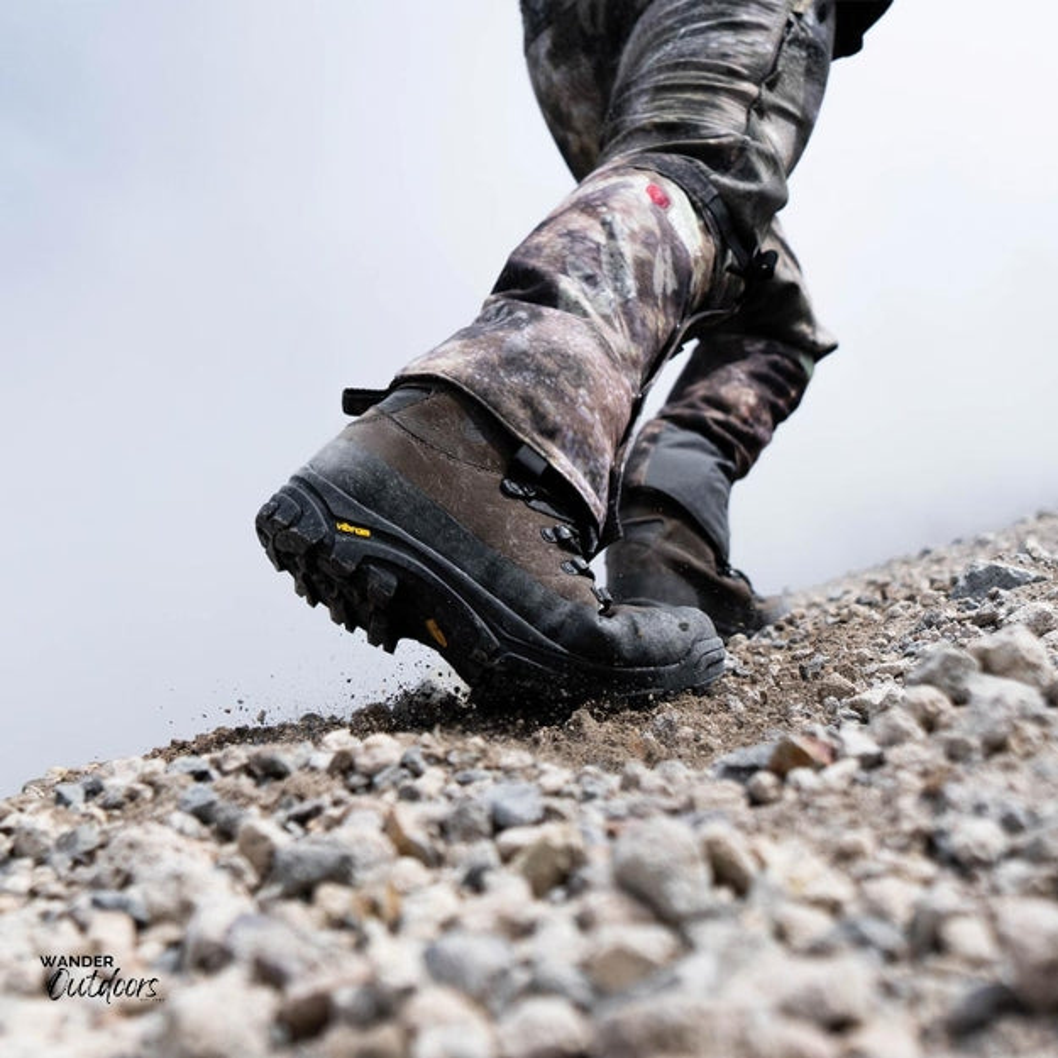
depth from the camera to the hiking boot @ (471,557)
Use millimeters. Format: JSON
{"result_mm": 1070}
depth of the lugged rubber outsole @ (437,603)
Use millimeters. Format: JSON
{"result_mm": 1063}
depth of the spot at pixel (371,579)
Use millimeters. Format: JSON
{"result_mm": 1047}
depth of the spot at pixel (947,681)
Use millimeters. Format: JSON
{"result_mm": 876}
